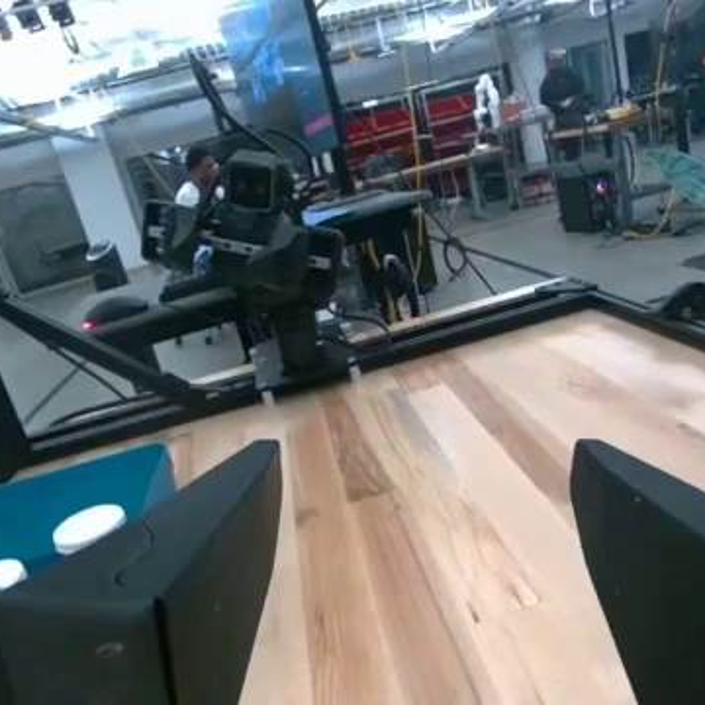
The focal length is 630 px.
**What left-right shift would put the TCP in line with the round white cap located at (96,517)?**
184 millimetres left.

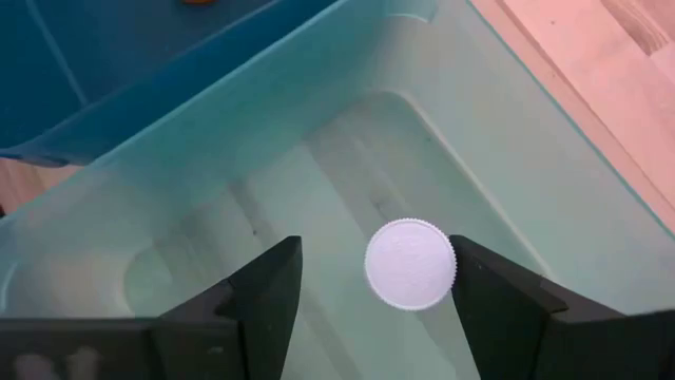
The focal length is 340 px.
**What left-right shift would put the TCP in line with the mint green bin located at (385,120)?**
12 millimetres right.

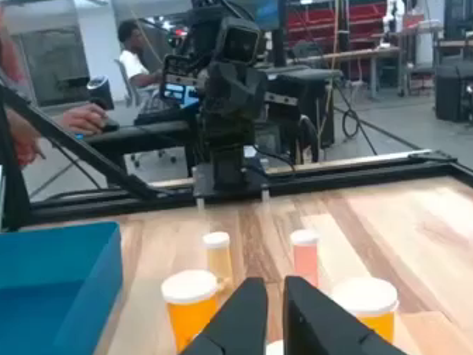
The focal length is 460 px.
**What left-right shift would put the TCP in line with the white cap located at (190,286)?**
36 millimetres left.

